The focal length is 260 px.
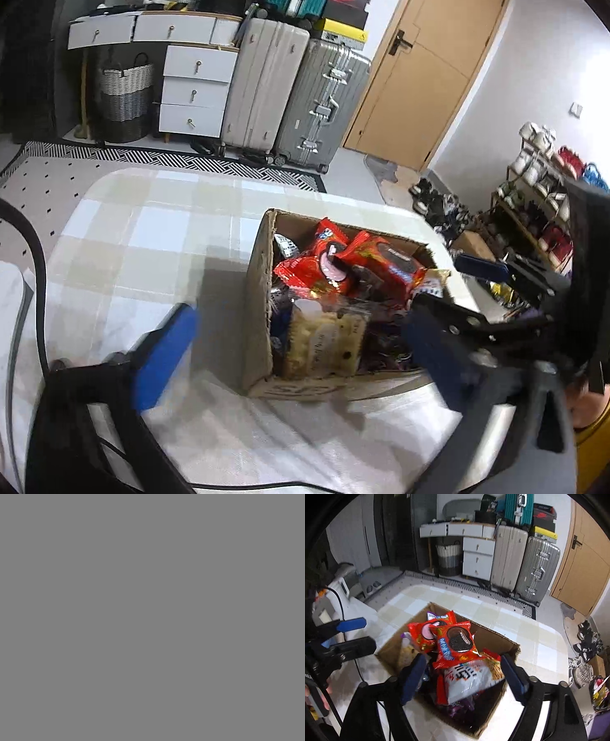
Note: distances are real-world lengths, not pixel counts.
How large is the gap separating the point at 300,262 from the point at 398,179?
1869 millimetres

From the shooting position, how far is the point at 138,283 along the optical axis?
24.4 cm

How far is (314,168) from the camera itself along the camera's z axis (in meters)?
1.49

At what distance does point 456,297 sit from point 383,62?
1.74 metres

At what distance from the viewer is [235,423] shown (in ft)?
0.62

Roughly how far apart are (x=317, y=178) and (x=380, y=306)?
1308mm

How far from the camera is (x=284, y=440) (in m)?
0.19

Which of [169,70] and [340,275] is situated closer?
[340,275]

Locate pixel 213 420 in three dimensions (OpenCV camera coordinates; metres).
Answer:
(-0.083, 0.163, 0.183)

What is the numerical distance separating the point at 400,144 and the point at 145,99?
194.9 centimetres

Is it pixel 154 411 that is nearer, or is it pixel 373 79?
pixel 154 411

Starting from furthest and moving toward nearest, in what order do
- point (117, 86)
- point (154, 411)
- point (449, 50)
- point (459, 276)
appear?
point (449, 50), point (117, 86), point (459, 276), point (154, 411)

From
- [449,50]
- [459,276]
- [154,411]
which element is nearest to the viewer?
[154,411]

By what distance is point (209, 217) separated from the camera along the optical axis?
35.0cm

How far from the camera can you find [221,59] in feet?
2.97

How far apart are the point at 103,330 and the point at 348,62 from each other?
4.420ft

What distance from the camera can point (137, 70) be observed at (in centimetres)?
82.7

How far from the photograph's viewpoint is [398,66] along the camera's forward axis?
1.43m

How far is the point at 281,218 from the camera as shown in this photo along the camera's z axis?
25.2cm

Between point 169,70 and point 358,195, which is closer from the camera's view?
point 169,70

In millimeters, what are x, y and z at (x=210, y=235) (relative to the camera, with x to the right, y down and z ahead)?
(-127, -14, 328)

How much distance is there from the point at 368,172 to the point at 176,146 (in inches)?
51.00

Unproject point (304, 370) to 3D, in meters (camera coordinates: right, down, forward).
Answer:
(-0.001, 0.090, 0.170)
